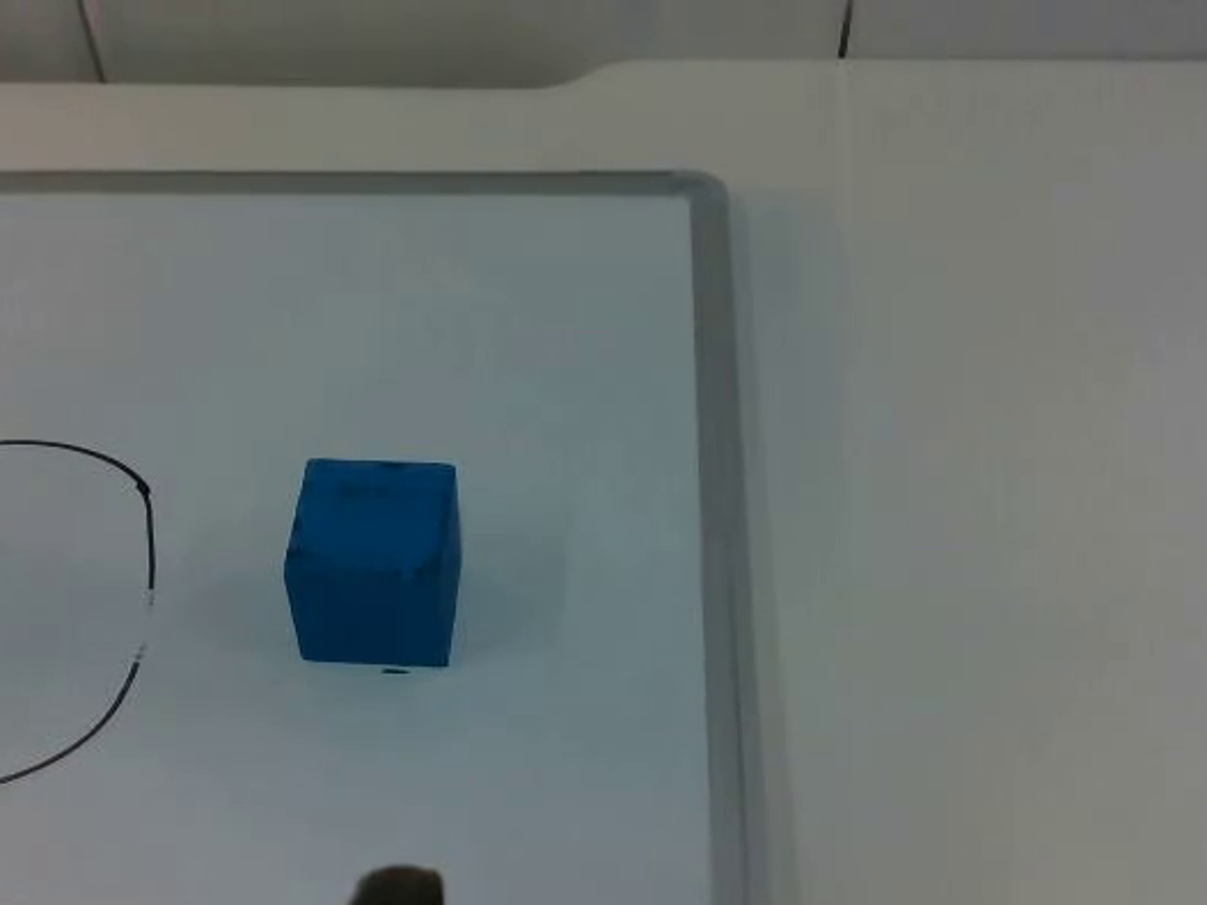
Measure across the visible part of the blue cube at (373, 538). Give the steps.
Physical span ≈ 6.8 cm
Edge pixels: (368, 662), (377, 461)
Span in the image = sqrt((377 - 368)^2 + (662 - 461)^2) = 201 px
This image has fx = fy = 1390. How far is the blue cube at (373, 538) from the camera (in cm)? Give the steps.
Distance = focal length * physical span / span in the image = 1390 * 6.8 / 201 = 47.0 cm
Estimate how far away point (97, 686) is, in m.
0.478
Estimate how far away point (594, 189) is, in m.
0.647
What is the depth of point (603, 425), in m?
0.549
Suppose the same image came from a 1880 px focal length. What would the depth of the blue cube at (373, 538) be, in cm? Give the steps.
Distance = focal length * physical span / span in the image = 1880 * 6.8 / 201 = 63.6 cm
